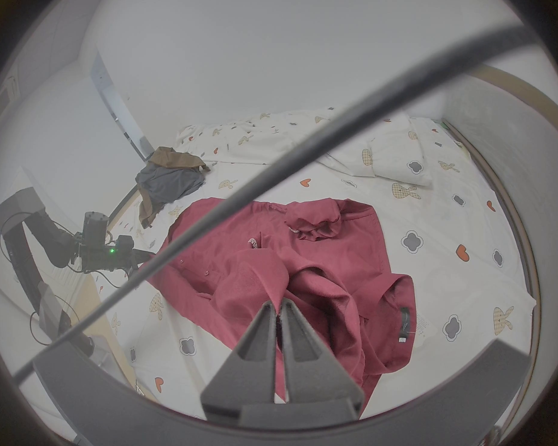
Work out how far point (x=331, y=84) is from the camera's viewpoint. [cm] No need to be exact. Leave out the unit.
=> 67
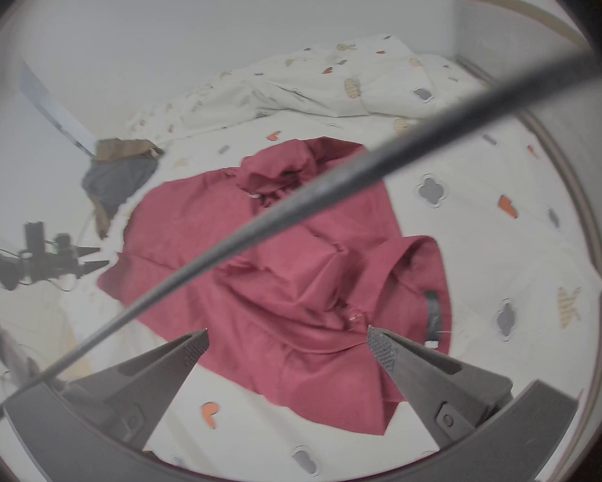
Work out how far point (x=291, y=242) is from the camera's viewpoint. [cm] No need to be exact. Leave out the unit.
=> 17
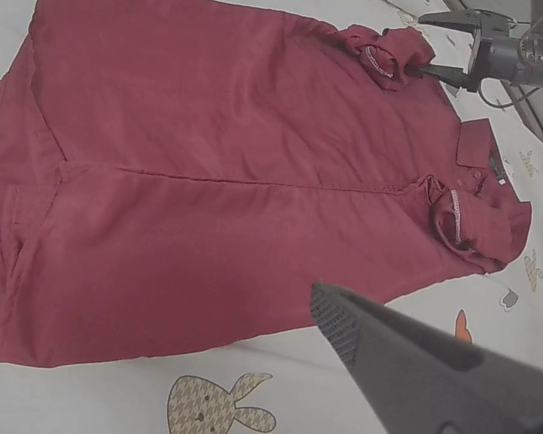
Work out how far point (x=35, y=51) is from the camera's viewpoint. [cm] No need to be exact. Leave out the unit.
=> 20
